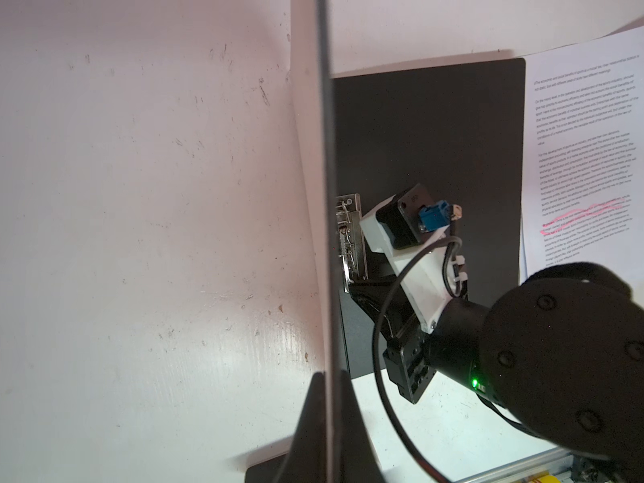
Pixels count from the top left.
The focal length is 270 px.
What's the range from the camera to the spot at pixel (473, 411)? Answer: Maybe 381 mm.
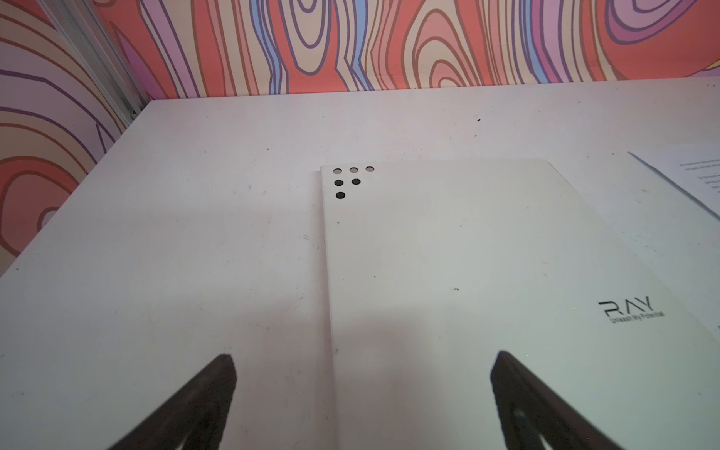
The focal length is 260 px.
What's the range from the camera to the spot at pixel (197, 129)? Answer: Maybe 315 mm.
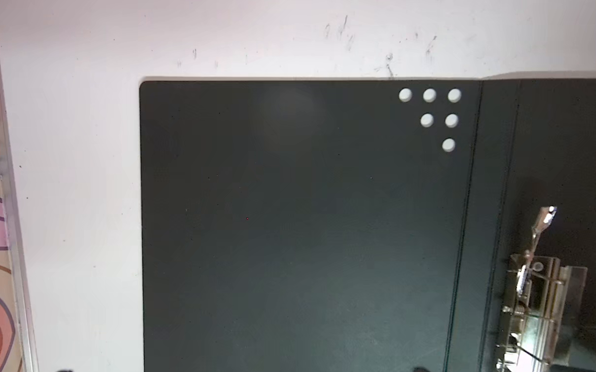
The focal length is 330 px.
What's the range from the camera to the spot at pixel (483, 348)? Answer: Maybe 256 mm.
